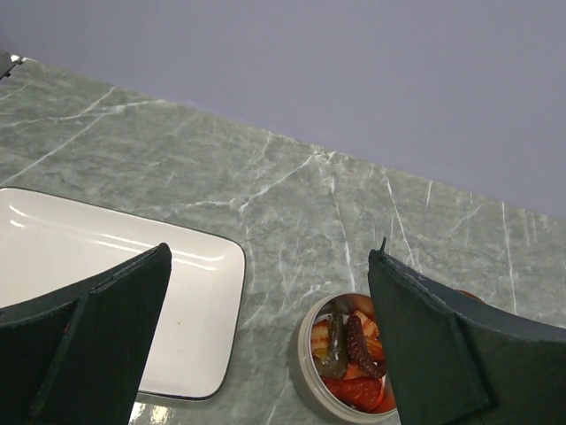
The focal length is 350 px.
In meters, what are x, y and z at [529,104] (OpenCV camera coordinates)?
(0.337, -0.149, 0.466)

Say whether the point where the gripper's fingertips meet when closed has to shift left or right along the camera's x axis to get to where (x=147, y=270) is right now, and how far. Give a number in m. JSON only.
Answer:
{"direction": "left", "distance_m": 0.042}

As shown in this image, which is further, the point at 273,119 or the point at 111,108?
the point at 273,119

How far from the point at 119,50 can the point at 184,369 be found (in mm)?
404

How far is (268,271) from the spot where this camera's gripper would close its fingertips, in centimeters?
24.6

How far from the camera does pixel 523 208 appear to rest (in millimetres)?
622

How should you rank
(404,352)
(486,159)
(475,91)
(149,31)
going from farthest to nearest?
(486,159)
(475,91)
(149,31)
(404,352)

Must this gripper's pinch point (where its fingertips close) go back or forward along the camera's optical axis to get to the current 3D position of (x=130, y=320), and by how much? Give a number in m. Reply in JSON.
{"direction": "back", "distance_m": 0.038}

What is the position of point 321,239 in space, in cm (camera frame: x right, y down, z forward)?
(5.0, 3.1, 44.0)

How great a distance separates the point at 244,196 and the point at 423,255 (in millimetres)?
260

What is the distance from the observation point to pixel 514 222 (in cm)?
58.9

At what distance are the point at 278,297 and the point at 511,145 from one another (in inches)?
16.96

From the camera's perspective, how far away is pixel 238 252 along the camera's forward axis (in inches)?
14.12

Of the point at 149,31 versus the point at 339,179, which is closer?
the point at 149,31

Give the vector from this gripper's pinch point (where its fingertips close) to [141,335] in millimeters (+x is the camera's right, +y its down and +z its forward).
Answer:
(-43, 24, -30)

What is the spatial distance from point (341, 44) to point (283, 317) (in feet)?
1.089

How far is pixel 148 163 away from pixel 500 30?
445mm

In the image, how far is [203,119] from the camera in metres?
0.497

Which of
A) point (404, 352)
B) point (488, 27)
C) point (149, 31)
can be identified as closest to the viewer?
point (404, 352)

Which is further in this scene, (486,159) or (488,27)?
(486,159)

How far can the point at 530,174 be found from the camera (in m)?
0.565

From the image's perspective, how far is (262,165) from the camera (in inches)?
18.95

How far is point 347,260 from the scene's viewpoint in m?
0.434

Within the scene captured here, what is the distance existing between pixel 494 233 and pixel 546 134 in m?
0.164

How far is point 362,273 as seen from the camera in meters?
0.431

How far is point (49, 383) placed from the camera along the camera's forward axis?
7.3 centimetres

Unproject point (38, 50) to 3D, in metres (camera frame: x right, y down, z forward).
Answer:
(-0.326, -0.221, 0.459)
